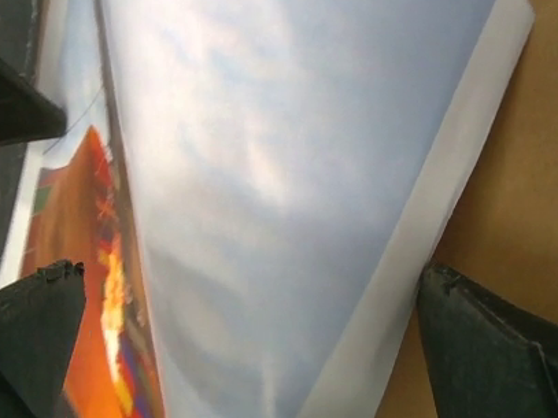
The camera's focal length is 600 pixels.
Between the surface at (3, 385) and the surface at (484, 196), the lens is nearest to the surface at (3, 385).
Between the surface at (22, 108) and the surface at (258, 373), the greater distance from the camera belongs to the surface at (22, 108).
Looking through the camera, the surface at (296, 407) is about 17 cm away.
